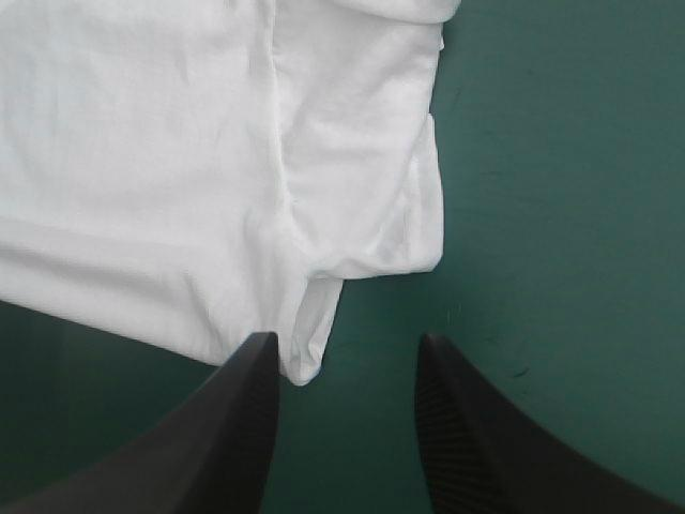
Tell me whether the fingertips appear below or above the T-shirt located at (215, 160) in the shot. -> below
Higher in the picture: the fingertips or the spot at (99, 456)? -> the fingertips
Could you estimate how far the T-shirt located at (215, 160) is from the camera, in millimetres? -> 290
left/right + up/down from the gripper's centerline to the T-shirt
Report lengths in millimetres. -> left 71 / up 8
